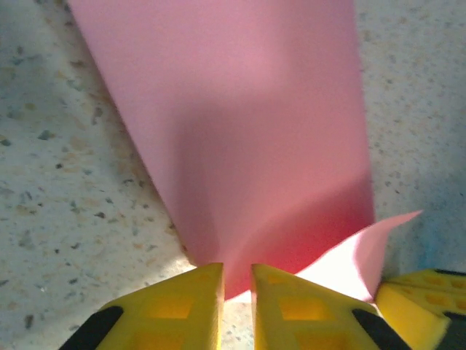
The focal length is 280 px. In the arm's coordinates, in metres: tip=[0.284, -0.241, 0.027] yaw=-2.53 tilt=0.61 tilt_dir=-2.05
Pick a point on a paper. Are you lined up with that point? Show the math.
Paper: pixel (241, 146)
Where the gripper would land if lowered vertically: (218, 262)
Gap right in the picture ≈ 0.009 m
Gap up in the picture ≈ 0.043 m
Picture right, in the arm's axes = (cos(yaw), sin(yaw)) = (cos(-2.53), sin(-2.53)) = (-0.819, -0.574)
Picture up, in the arm's axes = (-sin(yaw), cos(yaw)) = (0.574, -0.819)
Move = gap right × picture right + gap up × picture up = 0.009 × (-0.819, -0.574) + 0.043 × (0.574, -0.819) = (0.017, -0.040) m
Target = tip + move = (0.284, -0.241) + (0.017, -0.040) = (0.301, -0.281) m
Length of the move = √(0.017² + (-0.040)²) = 0.043 m
Lined up (within 0.02 m)? 0.043 ≥ 0.02, so no
